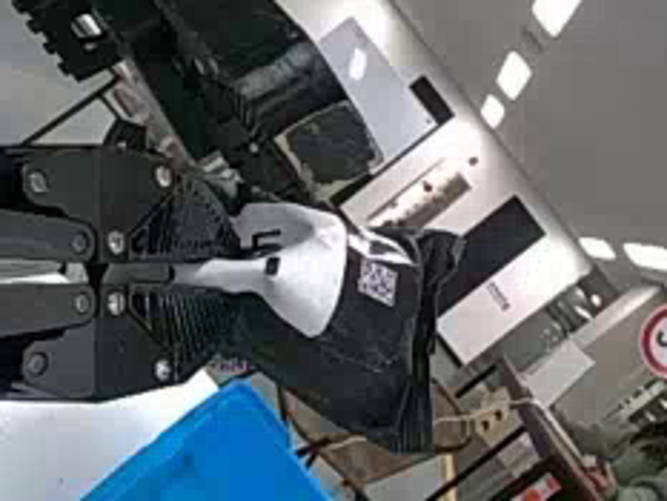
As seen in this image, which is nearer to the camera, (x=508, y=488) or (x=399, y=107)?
(x=508, y=488)

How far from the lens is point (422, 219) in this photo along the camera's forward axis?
310.37 inches

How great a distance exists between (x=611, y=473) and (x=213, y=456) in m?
2.048

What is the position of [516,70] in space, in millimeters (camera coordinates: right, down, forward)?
(1688, -1664, 5578)

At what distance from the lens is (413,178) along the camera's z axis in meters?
7.772

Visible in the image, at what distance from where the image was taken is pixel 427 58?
739.1 centimetres

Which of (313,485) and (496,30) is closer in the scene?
(313,485)

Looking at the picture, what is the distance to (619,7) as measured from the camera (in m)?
3.466

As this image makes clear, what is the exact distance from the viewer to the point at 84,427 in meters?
0.502

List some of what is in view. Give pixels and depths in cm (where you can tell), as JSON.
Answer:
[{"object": "bin", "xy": [247, 485], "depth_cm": 56.0}, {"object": "packet", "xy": [367, 342]}]

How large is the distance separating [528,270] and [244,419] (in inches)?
308.37

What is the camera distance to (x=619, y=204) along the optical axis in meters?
5.588

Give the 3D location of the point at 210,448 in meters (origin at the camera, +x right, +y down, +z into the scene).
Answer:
(-0.104, 0.171, 0.553)

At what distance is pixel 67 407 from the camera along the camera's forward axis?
502 mm

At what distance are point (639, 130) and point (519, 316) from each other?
4.160 m

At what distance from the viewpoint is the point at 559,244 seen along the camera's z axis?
7834 millimetres

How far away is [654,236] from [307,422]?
4.661 meters

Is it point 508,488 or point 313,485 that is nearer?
point 313,485
